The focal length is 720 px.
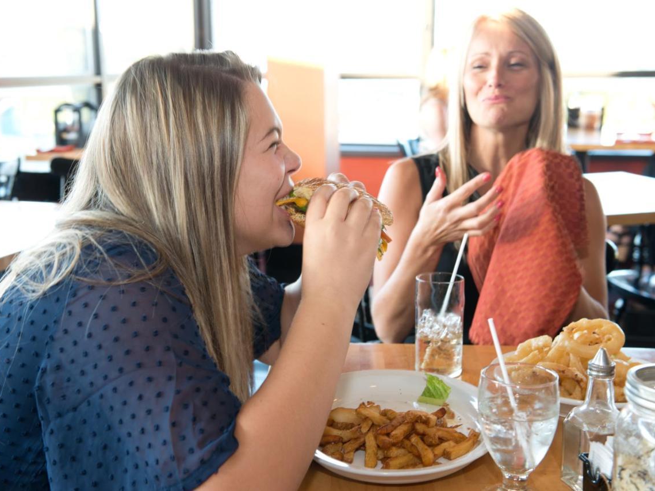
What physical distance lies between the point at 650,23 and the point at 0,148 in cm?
551

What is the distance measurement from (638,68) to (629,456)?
6.34 metres

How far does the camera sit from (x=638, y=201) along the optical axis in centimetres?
341

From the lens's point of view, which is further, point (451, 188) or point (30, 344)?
point (451, 188)

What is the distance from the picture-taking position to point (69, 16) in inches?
228

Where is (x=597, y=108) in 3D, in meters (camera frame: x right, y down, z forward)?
(2.27, -1.15, 6.05)

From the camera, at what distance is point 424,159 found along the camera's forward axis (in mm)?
2246

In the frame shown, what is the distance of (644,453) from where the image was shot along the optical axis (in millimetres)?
747

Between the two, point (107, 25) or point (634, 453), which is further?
point (107, 25)

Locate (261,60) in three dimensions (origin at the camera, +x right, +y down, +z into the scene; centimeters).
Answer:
(-61, -171, 660)

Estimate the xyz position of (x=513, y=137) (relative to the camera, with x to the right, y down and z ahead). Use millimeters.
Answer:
(584, -339, 2261)

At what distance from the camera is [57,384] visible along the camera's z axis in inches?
36.9

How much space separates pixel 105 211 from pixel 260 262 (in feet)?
13.5

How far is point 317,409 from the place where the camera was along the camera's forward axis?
981mm

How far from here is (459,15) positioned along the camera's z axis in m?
6.46

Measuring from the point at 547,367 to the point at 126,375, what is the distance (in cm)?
70

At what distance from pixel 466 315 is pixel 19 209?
2.18 metres

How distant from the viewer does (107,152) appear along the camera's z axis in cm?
113

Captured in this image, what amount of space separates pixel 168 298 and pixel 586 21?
6241 millimetres

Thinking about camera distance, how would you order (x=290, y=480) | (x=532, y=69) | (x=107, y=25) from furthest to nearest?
(x=107, y=25) > (x=532, y=69) > (x=290, y=480)

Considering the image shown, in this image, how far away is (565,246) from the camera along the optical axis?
66.3 inches

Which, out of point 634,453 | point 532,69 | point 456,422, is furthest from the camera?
point 532,69

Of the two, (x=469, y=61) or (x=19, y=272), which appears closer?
(x=19, y=272)
